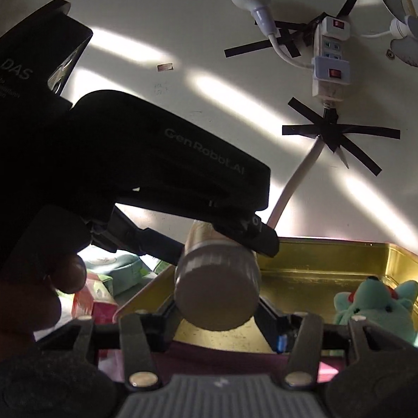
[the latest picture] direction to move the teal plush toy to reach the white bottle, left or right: left
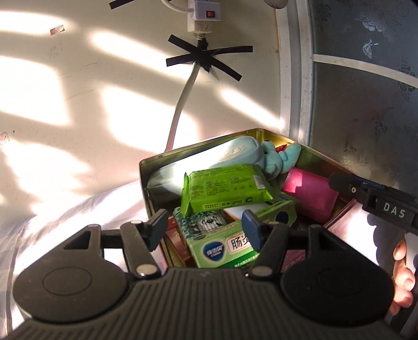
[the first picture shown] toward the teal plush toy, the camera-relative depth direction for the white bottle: farther
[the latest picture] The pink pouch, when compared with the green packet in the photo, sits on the right.
